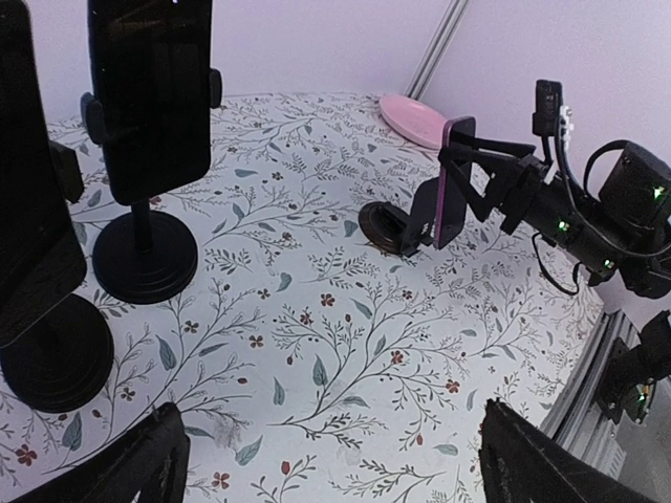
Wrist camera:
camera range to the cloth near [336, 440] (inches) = 11.1
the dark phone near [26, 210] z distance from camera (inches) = 4.4
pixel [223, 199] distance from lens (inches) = 16.7
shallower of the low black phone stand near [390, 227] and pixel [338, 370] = pixel [338, 370]
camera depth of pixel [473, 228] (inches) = 22.3
